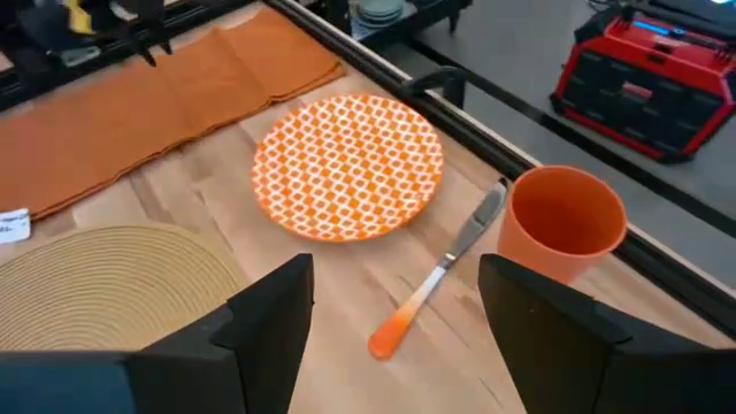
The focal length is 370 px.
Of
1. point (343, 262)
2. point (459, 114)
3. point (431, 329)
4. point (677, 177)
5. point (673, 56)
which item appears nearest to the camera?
point (431, 329)

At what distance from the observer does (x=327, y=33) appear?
582 millimetres

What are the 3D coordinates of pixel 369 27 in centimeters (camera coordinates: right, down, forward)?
(1.6, -78.6, 161.3)

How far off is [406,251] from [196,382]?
329mm

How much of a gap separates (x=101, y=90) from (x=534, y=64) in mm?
1750

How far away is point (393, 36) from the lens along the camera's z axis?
1.680m

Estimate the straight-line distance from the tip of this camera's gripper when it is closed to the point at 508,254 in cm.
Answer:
21.4

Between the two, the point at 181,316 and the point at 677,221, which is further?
the point at 677,221

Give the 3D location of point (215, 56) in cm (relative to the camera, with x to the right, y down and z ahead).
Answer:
(-23.6, -23.7, 58.1)

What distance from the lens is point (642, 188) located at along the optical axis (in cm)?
131.4

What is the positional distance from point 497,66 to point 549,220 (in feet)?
5.472

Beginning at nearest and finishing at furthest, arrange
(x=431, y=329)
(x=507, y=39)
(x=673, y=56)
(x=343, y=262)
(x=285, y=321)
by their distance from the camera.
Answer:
(x=285, y=321) < (x=431, y=329) < (x=343, y=262) < (x=673, y=56) < (x=507, y=39)

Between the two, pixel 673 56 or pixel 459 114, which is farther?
pixel 673 56

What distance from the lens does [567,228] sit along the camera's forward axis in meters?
0.307

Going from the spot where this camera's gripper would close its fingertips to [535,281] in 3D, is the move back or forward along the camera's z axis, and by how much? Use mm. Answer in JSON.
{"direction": "back", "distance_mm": 25}

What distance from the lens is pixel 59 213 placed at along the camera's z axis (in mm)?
434

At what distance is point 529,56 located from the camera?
177.8cm

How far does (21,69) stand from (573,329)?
29.66 inches

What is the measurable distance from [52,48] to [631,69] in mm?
1530

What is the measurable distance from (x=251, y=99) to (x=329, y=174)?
0.189 meters

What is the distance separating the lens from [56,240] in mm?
406

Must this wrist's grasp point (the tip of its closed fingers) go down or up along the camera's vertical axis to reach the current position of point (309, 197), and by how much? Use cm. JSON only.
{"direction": "up", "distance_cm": 3.0}

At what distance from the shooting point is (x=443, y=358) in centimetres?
30.8

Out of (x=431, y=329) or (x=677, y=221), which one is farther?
(x=677, y=221)

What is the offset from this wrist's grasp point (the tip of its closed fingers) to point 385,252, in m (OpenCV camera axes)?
(0.009, 0.025, 0.259)

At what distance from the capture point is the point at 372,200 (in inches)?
15.65

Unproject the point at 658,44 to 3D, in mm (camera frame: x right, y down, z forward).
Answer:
(945, -530, 1192)
